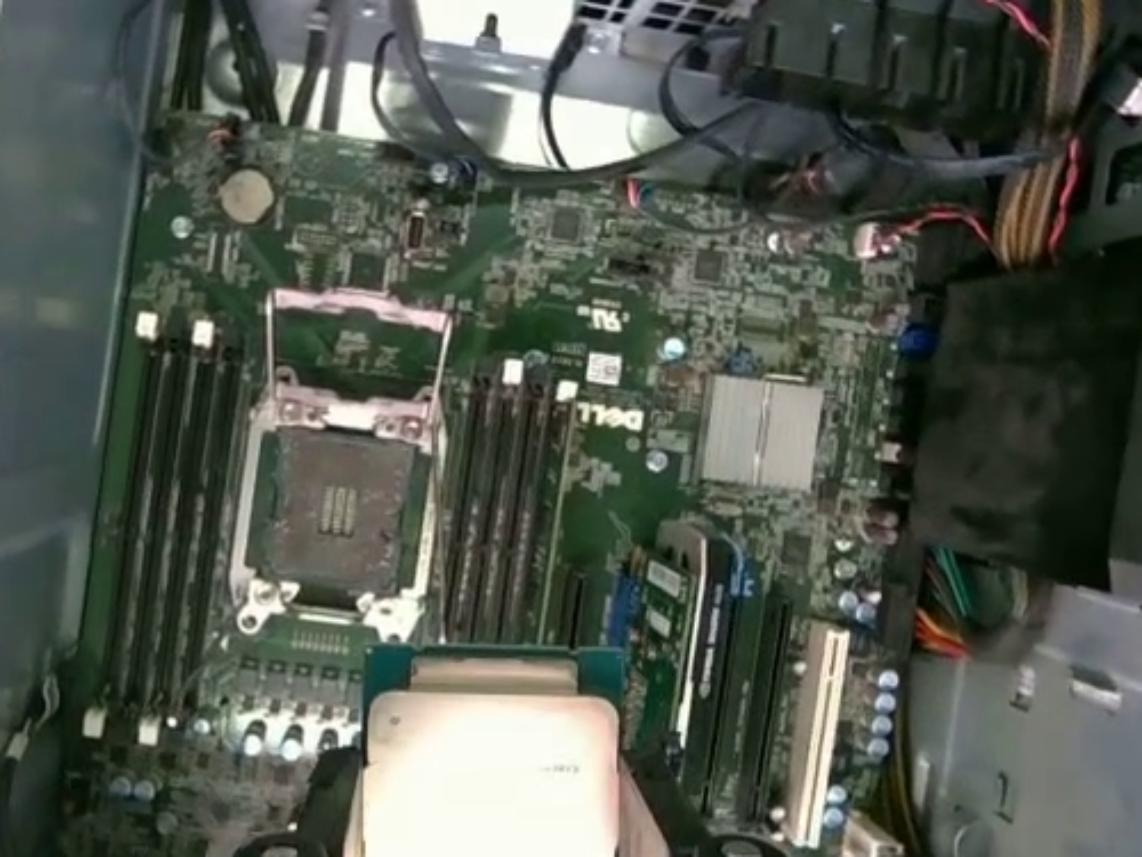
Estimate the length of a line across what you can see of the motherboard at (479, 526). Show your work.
True span ≈ 31.0 cm
Endpoints: (103, 481), (883, 576)
Span in pixels = √((883 − 103)² + (576 − 481)²) = 786 px
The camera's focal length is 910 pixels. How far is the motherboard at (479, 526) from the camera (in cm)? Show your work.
Depth = focal length × true span ÷ span in pixels = 910 × 31.0 ÷ 786 = 35.9 cm
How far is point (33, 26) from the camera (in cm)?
21.7
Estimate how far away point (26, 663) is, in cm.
30.6
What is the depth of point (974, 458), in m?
0.304
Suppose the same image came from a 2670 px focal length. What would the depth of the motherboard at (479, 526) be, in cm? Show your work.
Depth = focal length × true span ÷ span in pixels = 2670 × 31.0 ÷ 786 = 105.3 cm
